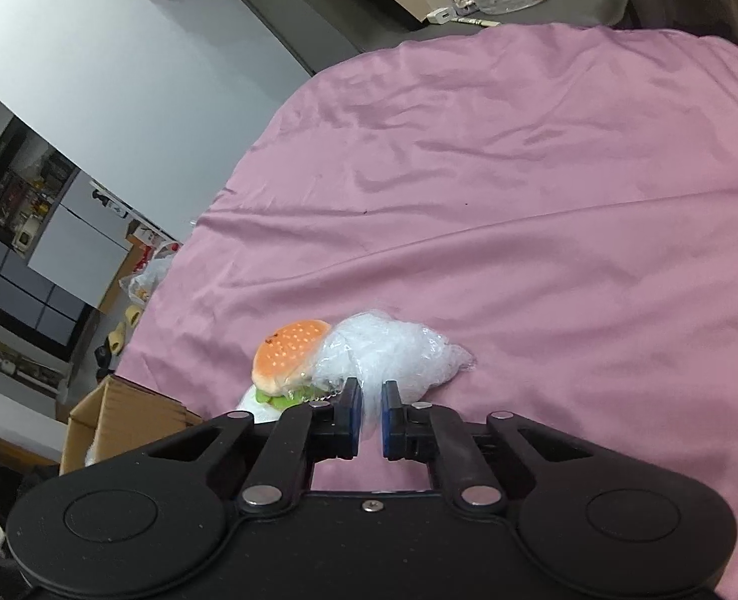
Could you estimate how far point (452, 24) is from the camera? Answer in inches.

18 in.

So how far is point (121, 127) from point (167, 327)? Answer in inches.

43 in.

From this vantage point, how far off is point (231, 53)? Answer in inches.

46 in.

What's the distance to point (206, 128) from the camera position? Answer in inches.

49 in.

Determine whether point (121, 127) is located at a distance greater than 20 in from the camera.

Yes.

